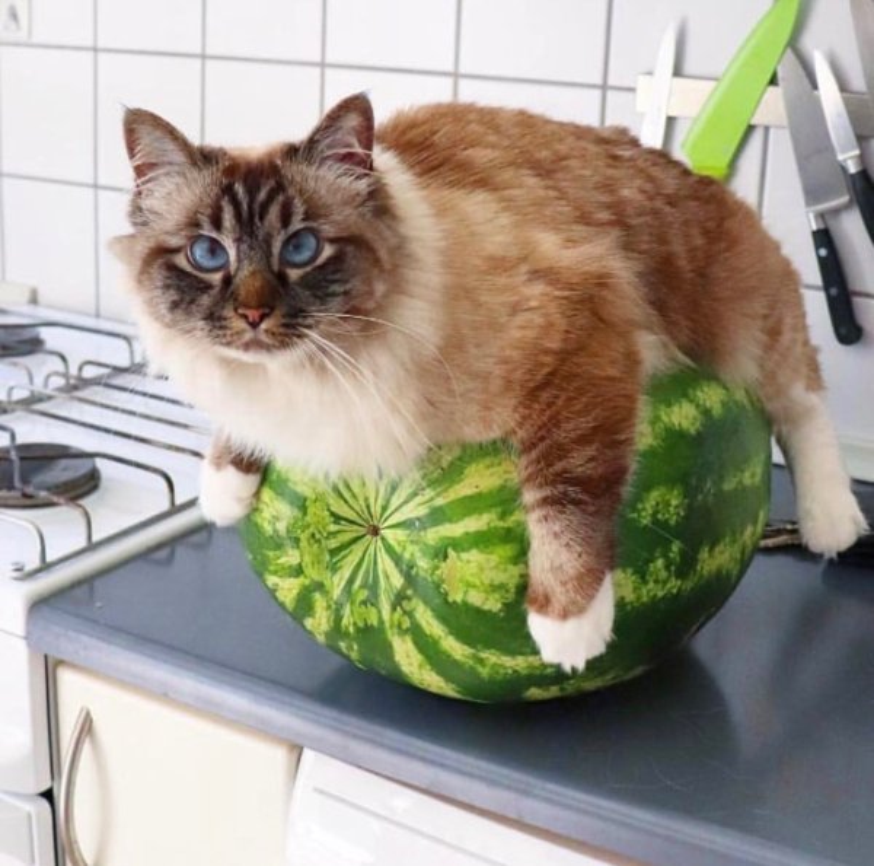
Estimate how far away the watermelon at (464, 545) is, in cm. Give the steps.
Opposite edges: (247, 558), (769, 435)
True span ≈ 37.8 cm
Span in pixels = sqrt((769 - 247)^2 + (558 - 435)^2) = 536 px
Focal length ≈ 1310 px
Depth = focal length * true span / span in pixels = 1310 * 37.8 / 536 = 92.4 cm
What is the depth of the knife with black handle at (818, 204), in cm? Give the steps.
Opposite edges: (790, 47), (854, 345)
True span ≈ 32.0 cm
Span in pixels = sqrt((854 - 790)^2 + (345 - 47)^2) = 305 px
Depth = focal length * true span / span in pixels = 1310 * 32.0 / 305 = 137.4 cm
